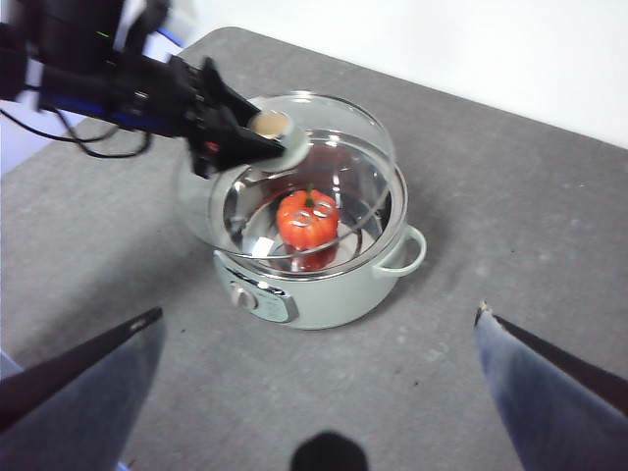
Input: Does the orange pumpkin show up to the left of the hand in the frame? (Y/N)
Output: Y.
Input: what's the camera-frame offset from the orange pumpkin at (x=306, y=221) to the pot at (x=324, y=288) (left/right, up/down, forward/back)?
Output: 21 millimetres right, 74 millimetres down and 67 millimetres back.
